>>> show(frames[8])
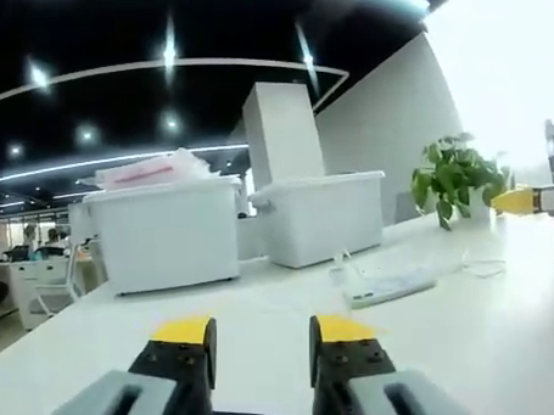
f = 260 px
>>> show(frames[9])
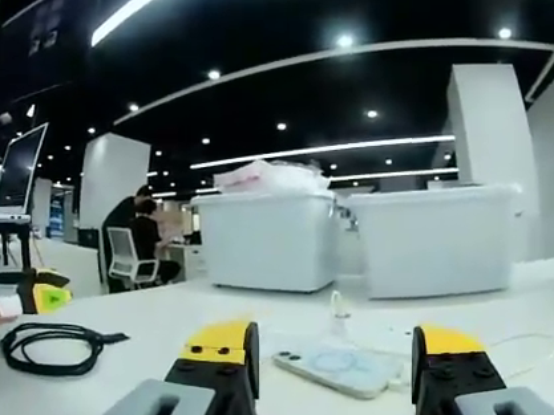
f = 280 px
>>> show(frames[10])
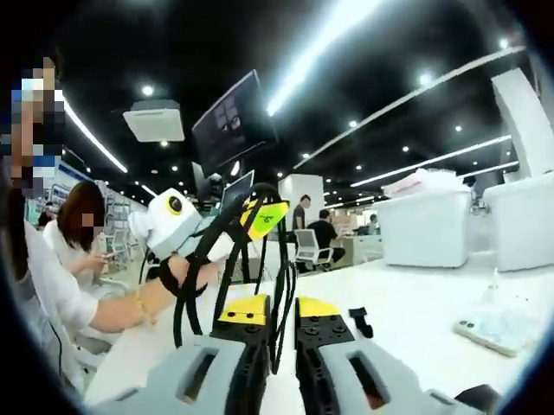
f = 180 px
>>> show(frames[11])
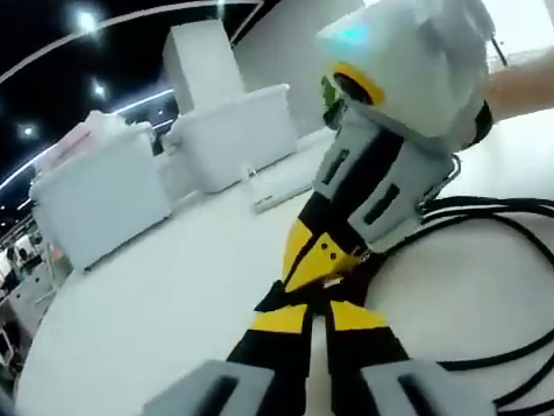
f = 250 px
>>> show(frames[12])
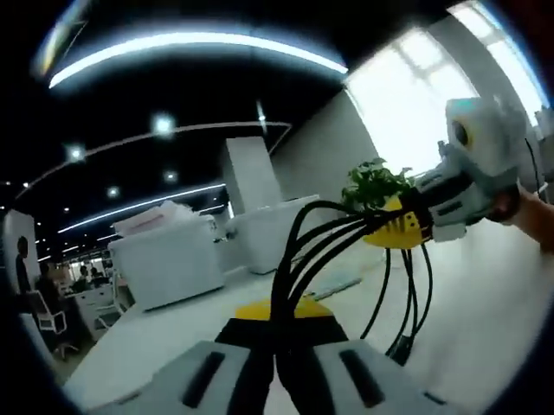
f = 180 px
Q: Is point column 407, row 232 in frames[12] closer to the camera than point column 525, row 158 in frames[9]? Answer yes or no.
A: Yes
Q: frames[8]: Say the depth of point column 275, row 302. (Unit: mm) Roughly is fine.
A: 451 millimetres
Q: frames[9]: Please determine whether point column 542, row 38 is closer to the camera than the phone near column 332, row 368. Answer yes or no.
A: No
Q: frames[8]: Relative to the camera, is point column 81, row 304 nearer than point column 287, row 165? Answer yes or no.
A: Yes
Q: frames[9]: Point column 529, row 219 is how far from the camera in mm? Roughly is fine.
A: 1859 millimetres
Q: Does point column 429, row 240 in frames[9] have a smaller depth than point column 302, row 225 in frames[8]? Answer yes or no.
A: Yes
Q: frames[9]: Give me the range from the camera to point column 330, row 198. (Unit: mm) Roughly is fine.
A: 741 millimetres
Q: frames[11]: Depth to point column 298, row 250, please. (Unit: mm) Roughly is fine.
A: 165 millimetres
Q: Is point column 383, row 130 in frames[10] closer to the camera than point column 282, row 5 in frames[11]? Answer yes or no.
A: No
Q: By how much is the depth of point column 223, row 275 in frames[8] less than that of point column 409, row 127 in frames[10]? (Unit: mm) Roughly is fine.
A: 2232 millimetres
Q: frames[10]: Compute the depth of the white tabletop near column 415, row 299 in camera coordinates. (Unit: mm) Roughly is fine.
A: 304 millimetres
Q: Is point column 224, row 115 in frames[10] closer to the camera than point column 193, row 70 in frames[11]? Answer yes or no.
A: Yes
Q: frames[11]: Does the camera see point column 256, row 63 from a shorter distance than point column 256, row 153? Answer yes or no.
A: No
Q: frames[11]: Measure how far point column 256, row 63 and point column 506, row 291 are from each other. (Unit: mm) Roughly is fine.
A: 4371 millimetres
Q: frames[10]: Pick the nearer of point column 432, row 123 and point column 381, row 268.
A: Point column 381, row 268
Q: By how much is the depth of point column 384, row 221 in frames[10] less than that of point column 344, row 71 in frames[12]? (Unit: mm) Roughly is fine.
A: 1246 millimetres
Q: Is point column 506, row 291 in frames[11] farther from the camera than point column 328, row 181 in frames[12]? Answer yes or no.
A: No
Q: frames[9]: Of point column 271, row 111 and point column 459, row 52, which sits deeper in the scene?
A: Point column 271, row 111
